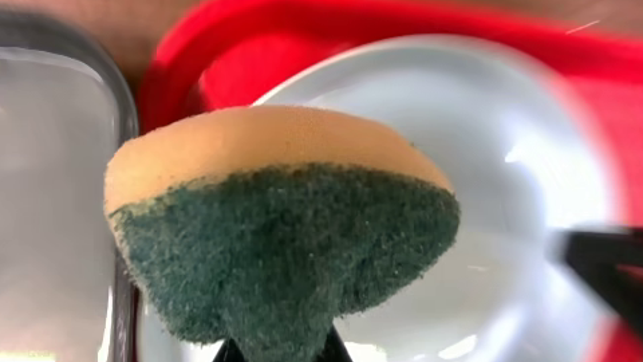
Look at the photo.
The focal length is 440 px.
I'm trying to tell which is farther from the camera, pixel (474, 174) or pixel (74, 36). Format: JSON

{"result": "pixel (474, 174)"}

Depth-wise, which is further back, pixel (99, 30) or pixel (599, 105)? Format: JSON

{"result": "pixel (599, 105)"}

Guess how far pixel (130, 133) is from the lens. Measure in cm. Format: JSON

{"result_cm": 12.7}

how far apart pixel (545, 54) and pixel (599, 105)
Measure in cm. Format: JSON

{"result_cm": 4.0}

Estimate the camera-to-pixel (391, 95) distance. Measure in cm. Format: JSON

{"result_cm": 15.7}

